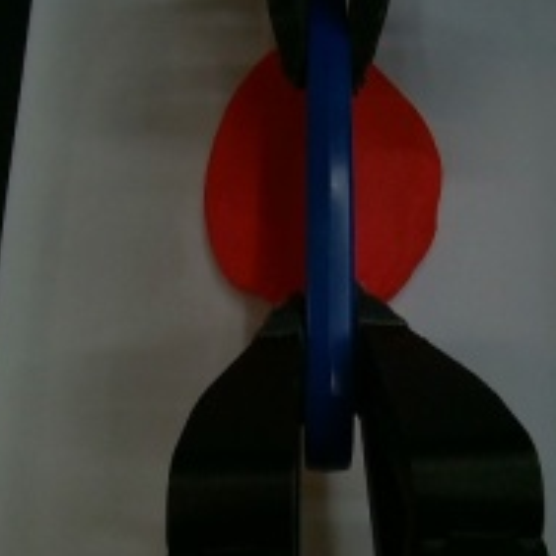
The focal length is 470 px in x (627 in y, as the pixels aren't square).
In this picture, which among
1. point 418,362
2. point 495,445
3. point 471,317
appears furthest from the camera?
point 471,317

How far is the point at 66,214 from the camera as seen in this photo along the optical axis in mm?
212

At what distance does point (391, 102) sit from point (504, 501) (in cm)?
14.8

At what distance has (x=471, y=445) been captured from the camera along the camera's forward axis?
72mm

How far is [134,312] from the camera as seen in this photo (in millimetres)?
198

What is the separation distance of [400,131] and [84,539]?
17.4 centimetres

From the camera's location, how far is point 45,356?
7.79 inches

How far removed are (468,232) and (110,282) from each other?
0.153 m

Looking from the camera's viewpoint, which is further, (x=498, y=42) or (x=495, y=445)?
(x=498, y=42)

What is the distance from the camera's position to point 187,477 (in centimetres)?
7.3

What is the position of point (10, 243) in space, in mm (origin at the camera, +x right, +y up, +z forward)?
(-121, 12, 212)

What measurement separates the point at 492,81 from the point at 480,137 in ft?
0.073

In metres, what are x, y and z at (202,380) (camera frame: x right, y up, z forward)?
(-0.030, -0.031, 0.188)

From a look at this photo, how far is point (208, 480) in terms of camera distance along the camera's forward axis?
7.2 cm

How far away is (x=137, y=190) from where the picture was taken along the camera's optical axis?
211 mm

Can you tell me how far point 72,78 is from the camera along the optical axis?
22.9 centimetres

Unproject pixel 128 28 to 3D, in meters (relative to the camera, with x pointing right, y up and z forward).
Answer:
(-0.074, 0.093, 0.232)

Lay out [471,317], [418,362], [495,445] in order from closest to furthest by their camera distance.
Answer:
[495,445] → [418,362] → [471,317]

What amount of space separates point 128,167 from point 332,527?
0.146 meters

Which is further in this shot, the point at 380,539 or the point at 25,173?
the point at 25,173

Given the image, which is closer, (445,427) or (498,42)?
(445,427)

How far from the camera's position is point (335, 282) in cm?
11.5
